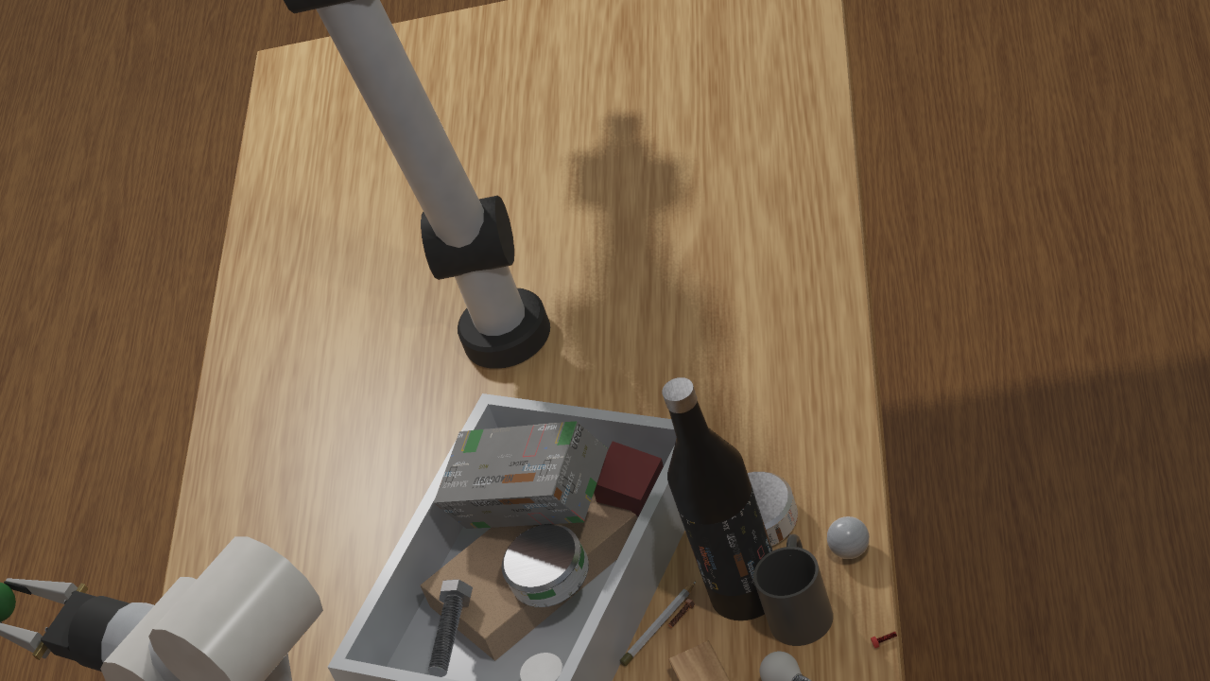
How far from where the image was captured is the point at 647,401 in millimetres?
2873

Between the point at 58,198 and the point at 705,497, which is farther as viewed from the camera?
the point at 58,198

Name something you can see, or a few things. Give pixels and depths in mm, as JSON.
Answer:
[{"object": "pencil", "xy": [656, 625], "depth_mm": 2631}]

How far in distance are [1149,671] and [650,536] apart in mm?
1005

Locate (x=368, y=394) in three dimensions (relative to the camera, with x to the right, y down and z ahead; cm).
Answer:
(-27.3, 6.3, 299.7)

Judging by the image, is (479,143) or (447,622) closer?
(447,622)

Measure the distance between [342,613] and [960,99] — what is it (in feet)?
6.11

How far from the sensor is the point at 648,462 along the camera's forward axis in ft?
8.84

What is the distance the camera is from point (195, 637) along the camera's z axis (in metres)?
2.25

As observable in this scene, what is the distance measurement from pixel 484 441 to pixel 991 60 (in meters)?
1.86

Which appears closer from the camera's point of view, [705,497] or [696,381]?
[705,497]

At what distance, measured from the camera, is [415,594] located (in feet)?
8.95

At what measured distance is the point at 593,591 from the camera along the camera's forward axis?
2.69m

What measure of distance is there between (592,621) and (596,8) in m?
1.11

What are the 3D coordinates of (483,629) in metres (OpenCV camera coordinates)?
(-0.123, 0.294, 2.643)

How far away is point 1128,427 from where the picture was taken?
144.65 inches

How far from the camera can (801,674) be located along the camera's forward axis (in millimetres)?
2519

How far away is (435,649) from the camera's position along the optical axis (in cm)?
261.6
